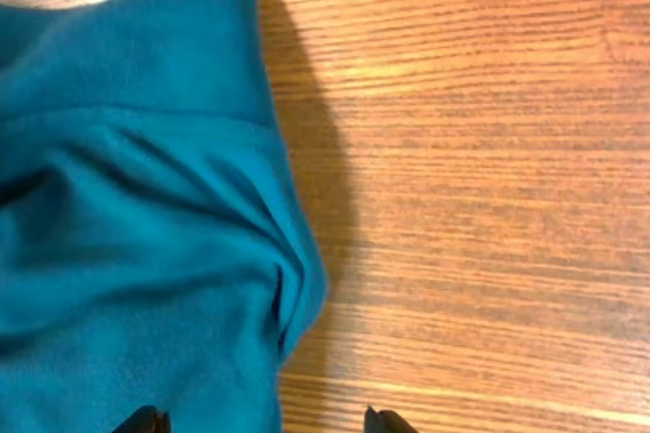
What's the sideways correction so the jaws line up with the blue garment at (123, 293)? Report lengths in centimeters. Digits only. Positive means right. -6.4
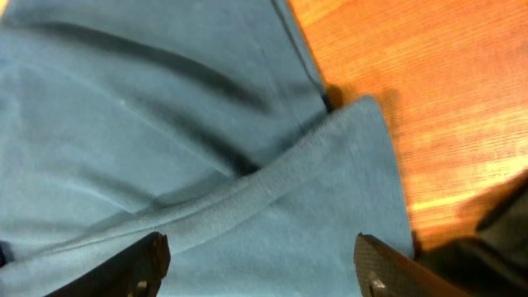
What's the sideways correction so the jaws line up with the blue garment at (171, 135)? Report lengths in centimeters. Digits only. Positive means right. -6.9
